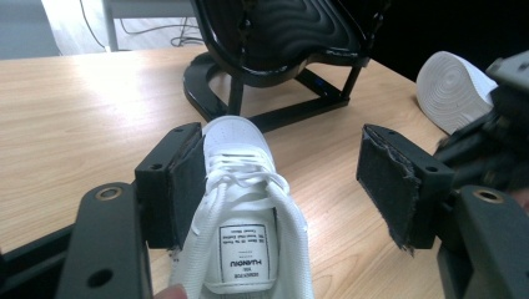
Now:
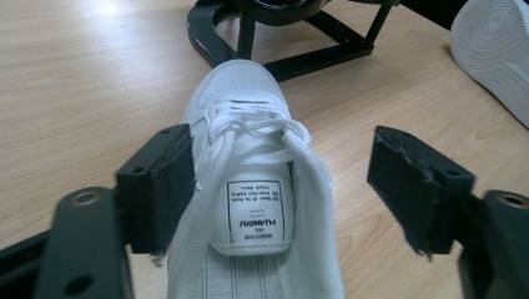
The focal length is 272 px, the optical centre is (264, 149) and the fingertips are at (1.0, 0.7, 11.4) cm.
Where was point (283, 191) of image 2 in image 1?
[268, 233]
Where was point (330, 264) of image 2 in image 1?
[306, 297]
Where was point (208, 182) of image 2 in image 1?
[204, 228]
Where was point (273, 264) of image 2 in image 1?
out of view
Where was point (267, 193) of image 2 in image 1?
[254, 236]
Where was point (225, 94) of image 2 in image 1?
[217, 147]
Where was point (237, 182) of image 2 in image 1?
[228, 226]
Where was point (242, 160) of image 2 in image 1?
[232, 207]
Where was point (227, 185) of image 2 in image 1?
[219, 229]
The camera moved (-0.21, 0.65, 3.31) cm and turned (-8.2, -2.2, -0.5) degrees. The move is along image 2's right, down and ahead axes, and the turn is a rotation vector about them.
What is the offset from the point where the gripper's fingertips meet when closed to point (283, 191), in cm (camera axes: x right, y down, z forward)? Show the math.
Same point in image 1: (268, 233)
Lens distortion: small
Without the rotation = (268, 233) rotated by (8.2, 2.2, 0.5) degrees = (278, 192)
Shift in x = 278 - 283 = -5 px, too small to triangulate
Estimated depth ≈ 17.5 cm
Right of the camera = (x - centre x) × depth / focal length = (283 - 264) × 17.5 / 272 = 1.2 cm
Down from the camera = (y - centre y) × depth / focal length = (191 - 149) × 17.5 / 272 = 2.7 cm
From the fingertips = (right, down, depth) - fingertips = (1.2, 2.7, 17.5) - (1.0, 0.7, 11.4) = (0.2, 2.0, 6.1) cm
Is that point where the fingertips would close? no
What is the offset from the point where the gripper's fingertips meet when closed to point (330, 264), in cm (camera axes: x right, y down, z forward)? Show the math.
Same point in image 1: (306, 297)
Lens distortion: small
Without the rotation = (306, 297) rotated by (8.2, 2.2, 0.5) degrees = (313, 251)
Shift in x = 313 - 330 = -17 px
Pixels from centre = 313 - 264 = 49 px
Depth = (focal length × move right - pixels from centre × move ahead) / shift = (272 × (-0.21) - 49 × 3.31) / (-17) = (-57.12 - 162.19) / (-17) = -219.31 / (-17) = 12.9 cm
Right of the camera = (x - centre x) × depth / focal length = (330 - 264) × 12.9 / 272 = 3.1 cm
Down from the camera = (y - centre y) × depth / focal length = (264 - 149) × 12.9 / 272 = 5.5 cm
From the fingertips = (right, down, depth) - fingertips = (3.1, 5.5, 12.9) - (1.0, 0.7, 11.4) = (2.1, 4.8, 1.5) cm
Is that point where the fingertips would close? no
